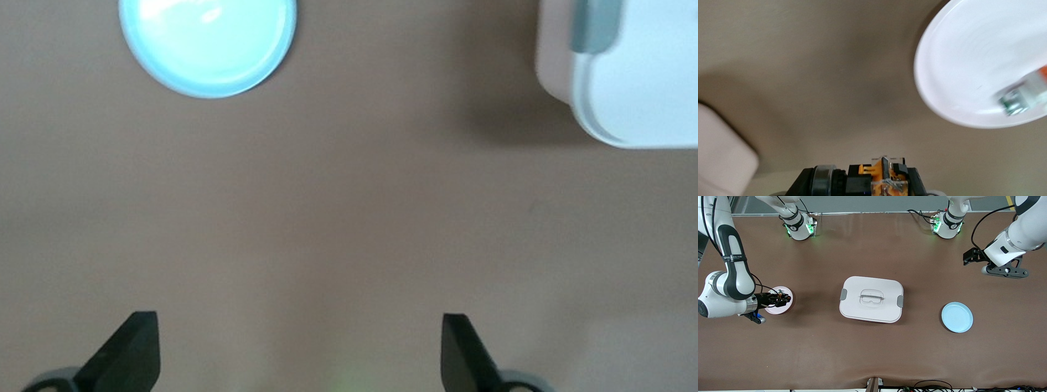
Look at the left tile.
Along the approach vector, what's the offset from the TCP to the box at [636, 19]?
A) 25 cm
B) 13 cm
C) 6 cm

A) 25 cm

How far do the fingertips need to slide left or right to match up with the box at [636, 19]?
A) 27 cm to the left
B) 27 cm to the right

B) 27 cm to the right

